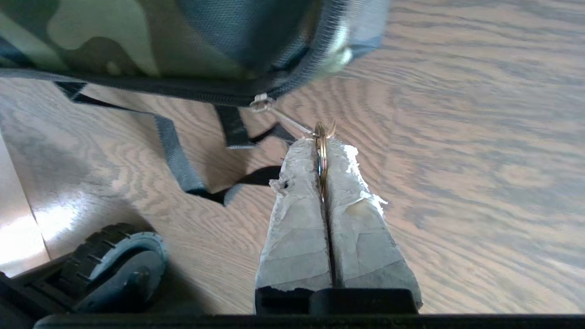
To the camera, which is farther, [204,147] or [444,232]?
[204,147]

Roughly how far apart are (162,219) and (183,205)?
6.6 centimetres

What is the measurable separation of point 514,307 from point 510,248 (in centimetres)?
6.7

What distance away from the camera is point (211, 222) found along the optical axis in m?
0.421

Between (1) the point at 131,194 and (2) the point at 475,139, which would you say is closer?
(2) the point at 475,139

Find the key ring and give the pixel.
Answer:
(321,136)

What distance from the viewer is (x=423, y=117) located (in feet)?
0.830

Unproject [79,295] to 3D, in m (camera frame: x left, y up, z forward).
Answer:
(0.268, -0.162, 0.362)

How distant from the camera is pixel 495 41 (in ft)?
0.701

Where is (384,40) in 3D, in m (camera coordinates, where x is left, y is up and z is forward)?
(-0.074, 0.104, 0.244)

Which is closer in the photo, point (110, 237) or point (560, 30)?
point (560, 30)

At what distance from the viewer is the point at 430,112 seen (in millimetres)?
249

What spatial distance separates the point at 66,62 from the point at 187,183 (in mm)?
233

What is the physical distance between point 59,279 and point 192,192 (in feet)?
0.651

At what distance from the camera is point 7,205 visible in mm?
711

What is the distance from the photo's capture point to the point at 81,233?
0.607 m

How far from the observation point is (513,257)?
0.265m

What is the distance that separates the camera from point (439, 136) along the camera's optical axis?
253mm
